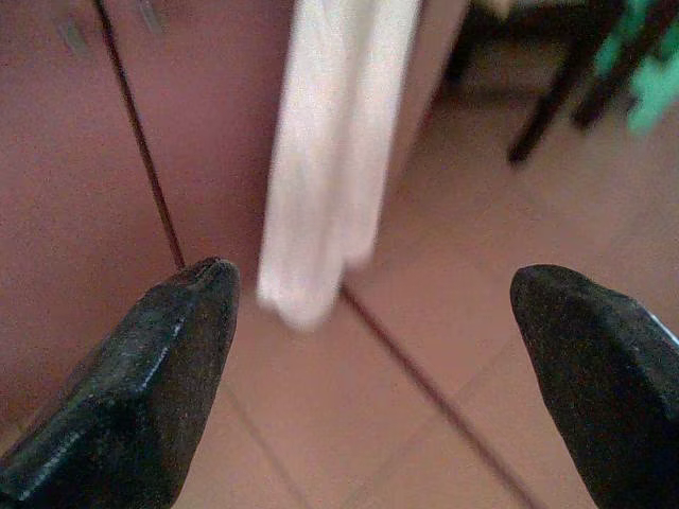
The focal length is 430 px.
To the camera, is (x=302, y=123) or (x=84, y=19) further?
(x=302, y=123)

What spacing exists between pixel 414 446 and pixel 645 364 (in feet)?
2.341

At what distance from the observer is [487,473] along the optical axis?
2.251 ft

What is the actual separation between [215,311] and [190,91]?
400mm

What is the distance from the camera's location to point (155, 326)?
6.7cm

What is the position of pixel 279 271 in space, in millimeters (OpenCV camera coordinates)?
(-85, 32, 611)

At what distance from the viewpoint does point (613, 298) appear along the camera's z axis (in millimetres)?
74

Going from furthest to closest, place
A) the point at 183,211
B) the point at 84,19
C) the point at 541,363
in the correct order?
the point at 183,211 → the point at 84,19 → the point at 541,363

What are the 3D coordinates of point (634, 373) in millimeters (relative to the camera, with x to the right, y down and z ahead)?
(42, 18, 62)

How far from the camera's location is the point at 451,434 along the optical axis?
716mm

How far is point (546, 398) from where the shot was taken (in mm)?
86

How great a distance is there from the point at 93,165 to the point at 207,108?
0.126 metres

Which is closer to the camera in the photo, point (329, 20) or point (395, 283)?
point (329, 20)

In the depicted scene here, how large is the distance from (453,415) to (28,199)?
674 millimetres

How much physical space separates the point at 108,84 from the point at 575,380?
409 millimetres

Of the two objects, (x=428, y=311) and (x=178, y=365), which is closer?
(x=178, y=365)

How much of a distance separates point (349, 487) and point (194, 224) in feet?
1.510

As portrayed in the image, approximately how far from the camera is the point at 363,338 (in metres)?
0.790

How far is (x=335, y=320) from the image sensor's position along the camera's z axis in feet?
2.631

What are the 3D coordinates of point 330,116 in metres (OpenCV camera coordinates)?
(-0.009, -0.129, 0.418)

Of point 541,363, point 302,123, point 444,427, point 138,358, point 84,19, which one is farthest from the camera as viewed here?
point 444,427

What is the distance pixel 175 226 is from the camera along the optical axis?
56.5cm

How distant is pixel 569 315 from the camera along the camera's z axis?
79 mm
